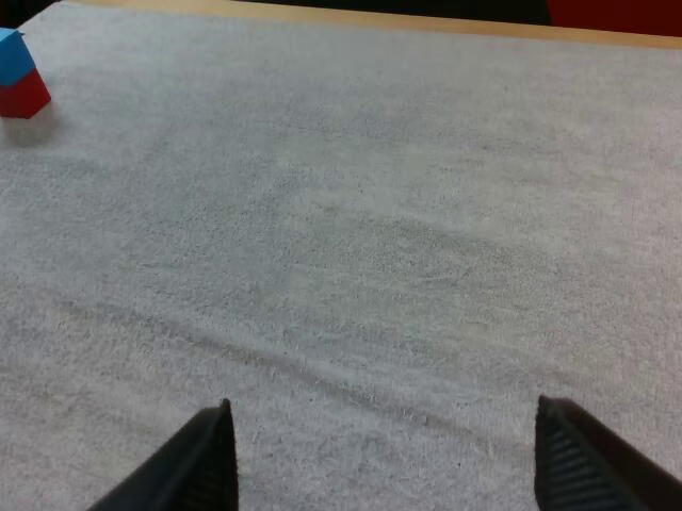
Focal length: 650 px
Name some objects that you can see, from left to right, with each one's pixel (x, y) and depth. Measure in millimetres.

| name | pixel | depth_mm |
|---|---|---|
| blue cube | [16, 62] | 633 |
| red cube | [23, 99] | 651 |

